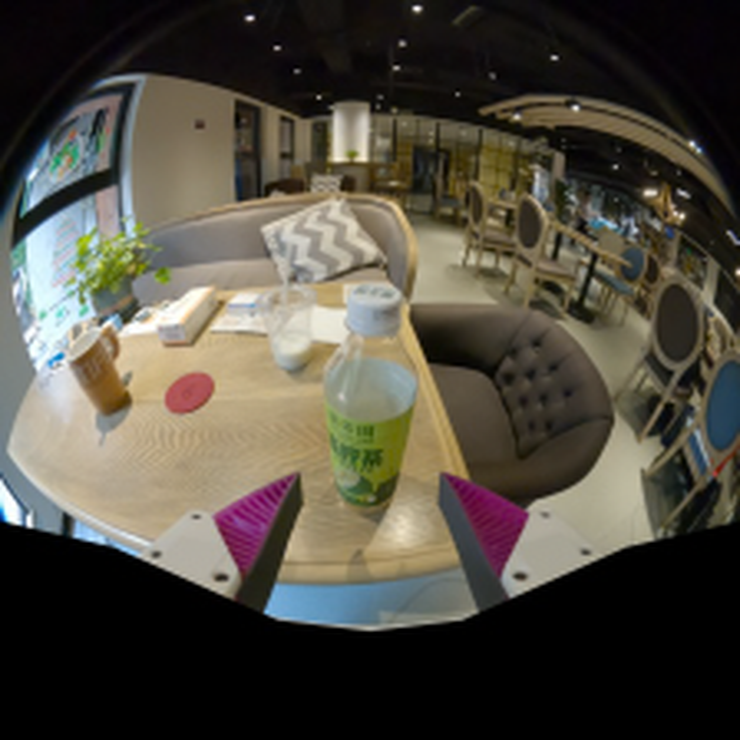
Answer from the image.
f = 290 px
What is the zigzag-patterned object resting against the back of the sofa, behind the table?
It is a grey and white cushion.
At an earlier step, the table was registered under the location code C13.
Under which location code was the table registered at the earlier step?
Location code C13
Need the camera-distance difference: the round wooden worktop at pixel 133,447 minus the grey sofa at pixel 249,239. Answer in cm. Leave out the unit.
-110.2
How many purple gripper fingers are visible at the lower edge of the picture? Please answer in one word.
Two
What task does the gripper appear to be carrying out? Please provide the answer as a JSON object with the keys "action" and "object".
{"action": "grasp", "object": "bottle with a green label"}
